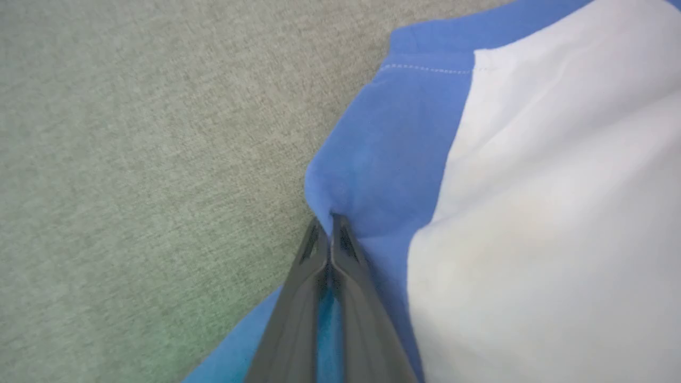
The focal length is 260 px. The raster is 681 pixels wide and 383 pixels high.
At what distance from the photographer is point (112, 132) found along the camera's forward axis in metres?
0.09

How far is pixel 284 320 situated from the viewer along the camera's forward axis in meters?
0.06

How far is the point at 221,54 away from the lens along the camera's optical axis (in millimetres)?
101

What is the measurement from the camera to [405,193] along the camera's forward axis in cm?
10.0

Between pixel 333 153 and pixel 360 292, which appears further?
pixel 333 153

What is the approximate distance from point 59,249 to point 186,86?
0.244 ft

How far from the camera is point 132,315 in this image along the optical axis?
0.09 meters

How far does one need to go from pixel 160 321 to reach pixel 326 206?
0.07 meters

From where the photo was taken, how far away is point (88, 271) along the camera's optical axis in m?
0.09

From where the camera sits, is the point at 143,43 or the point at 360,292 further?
the point at 143,43

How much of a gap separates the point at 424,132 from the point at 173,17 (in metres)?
0.11

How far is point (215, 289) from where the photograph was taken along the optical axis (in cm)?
9.0

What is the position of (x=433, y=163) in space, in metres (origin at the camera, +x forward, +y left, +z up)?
(0.102, -0.036, 0.016)

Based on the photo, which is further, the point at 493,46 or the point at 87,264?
the point at 493,46

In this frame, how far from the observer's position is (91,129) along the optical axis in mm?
93

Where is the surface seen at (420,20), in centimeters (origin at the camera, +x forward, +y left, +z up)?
(11.0, -3.5, 7.9)

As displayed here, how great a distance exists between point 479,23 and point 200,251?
0.481 feet

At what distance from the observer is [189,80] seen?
0.323 ft

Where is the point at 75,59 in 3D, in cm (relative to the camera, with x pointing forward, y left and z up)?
(9.6, 10.5, 5.8)

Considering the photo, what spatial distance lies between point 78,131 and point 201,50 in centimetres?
5.5

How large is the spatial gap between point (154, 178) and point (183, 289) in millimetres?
41
